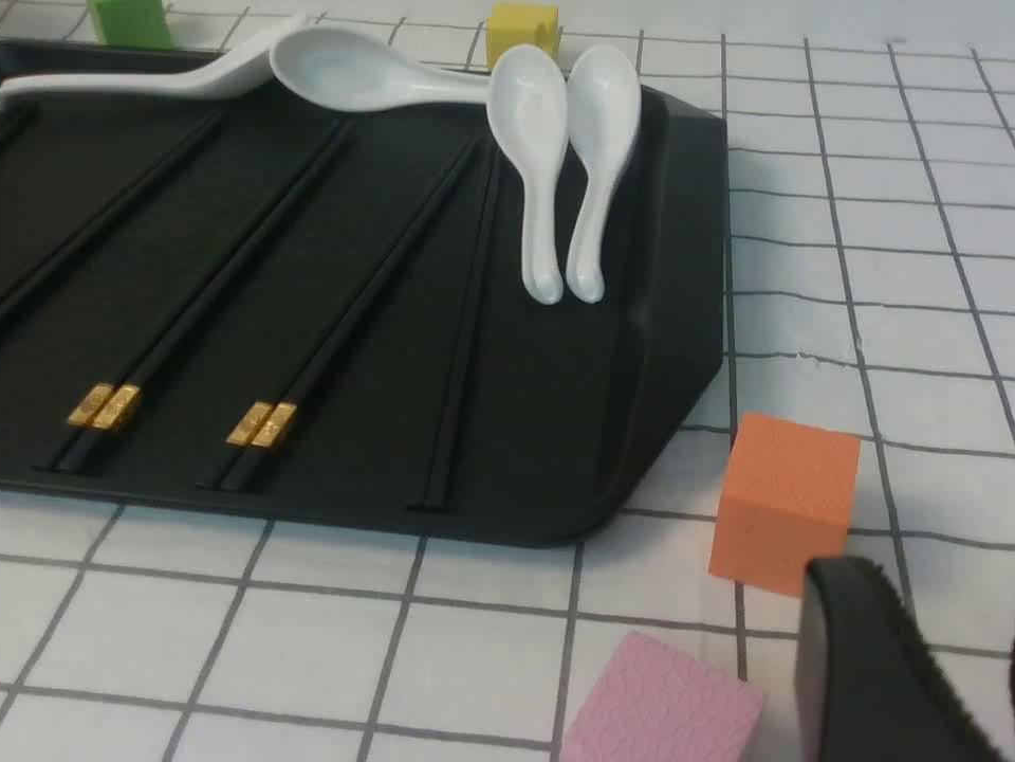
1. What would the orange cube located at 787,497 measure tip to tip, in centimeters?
5.1 cm
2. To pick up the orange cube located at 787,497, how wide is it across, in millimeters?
36 mm
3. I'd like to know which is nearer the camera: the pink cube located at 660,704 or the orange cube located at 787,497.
the pink cube
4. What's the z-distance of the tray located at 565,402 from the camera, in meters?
0.349 m
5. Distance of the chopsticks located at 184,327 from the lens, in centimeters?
38.0 cm
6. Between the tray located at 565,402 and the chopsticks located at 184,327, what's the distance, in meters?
0.156 m
